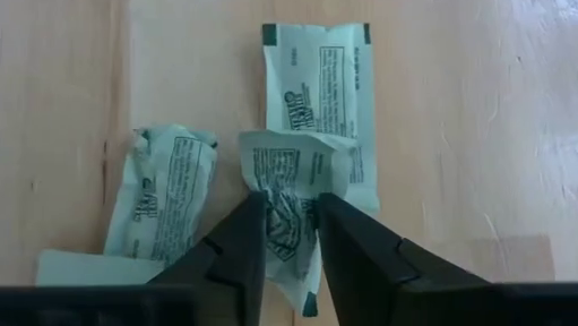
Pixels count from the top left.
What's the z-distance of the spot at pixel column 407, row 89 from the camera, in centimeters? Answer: about 12.2 centimeters
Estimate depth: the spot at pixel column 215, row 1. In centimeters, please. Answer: about 11.3 centimeters
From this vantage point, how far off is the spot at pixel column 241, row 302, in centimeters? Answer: about 6.2 centimeters
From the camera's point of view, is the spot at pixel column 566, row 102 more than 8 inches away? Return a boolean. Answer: false
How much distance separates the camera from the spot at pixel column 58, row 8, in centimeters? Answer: about 10.4 centimeters
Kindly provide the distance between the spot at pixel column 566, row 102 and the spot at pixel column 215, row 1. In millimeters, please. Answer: about 125 millimeters
